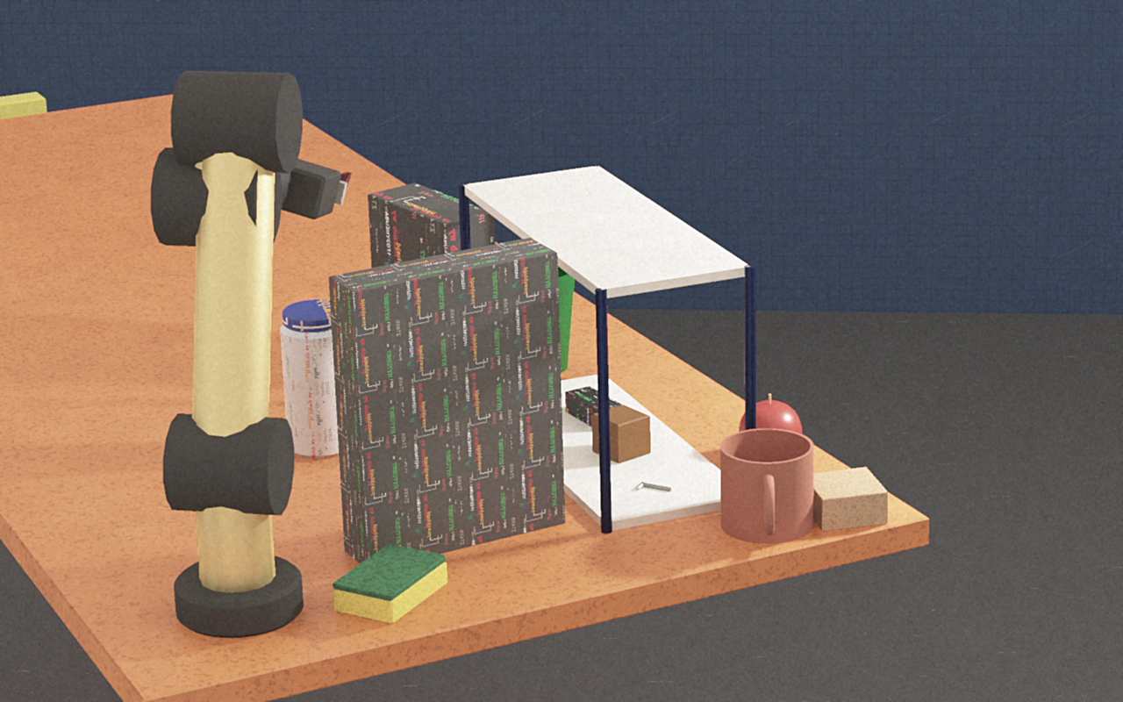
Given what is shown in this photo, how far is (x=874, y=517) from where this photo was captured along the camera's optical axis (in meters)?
2.706

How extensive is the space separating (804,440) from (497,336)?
0.316m

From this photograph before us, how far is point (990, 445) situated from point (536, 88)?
1.292 m

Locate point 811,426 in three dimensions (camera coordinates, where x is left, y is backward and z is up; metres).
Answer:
(-0.482, -5.453, -0.144)

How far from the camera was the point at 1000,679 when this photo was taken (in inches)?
174.46

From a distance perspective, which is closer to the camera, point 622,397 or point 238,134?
point 238,134

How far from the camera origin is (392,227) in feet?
10.172

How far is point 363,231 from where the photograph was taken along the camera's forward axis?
11.892 feet

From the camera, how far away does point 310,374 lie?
2.867m

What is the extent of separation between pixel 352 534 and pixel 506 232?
345.2cm

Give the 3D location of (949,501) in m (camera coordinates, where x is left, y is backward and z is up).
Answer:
(-0.697, -5.093, -0.270)

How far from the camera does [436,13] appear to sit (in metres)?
5.934

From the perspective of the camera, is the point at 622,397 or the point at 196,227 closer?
the point at 196,227

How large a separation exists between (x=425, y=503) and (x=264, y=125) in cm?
41.2

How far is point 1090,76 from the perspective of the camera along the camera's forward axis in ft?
19.128

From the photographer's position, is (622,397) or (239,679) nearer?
(239,679)

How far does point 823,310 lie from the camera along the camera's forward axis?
19.907 ft
